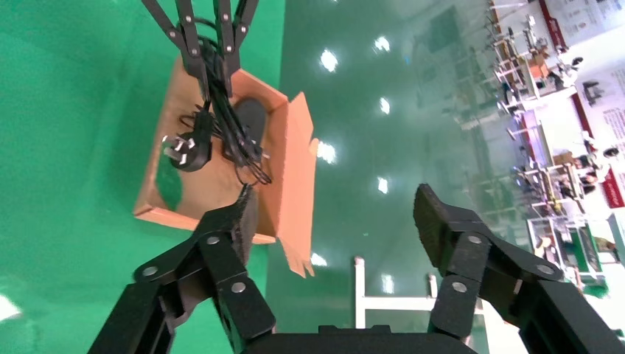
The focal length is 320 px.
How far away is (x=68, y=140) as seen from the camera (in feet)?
1.153

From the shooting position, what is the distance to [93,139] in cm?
37.2

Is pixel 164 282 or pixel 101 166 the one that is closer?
pixel 164 282

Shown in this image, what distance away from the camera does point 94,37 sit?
1.287ft

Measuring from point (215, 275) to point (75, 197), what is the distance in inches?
13.55

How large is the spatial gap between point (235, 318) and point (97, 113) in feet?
1.319

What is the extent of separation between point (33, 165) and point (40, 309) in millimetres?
142

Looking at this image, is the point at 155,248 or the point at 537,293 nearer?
the point at 537,293

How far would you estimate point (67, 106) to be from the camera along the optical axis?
35.6cm

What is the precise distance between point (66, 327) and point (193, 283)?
0.322 metres

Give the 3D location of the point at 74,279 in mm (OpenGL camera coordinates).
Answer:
(-250, -103, -331)

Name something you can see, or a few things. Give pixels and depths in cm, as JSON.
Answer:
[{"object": "mouse", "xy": [249, 116], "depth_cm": 51.7}]

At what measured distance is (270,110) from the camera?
22.50 inches

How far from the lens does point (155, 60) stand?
45.1 cm

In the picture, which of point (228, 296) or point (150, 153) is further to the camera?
point (150, 153)

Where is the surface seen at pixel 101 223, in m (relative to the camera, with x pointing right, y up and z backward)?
(-0.241, -0.049, -0.360)

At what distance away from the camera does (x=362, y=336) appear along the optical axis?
0.230 feet

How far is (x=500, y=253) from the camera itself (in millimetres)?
104
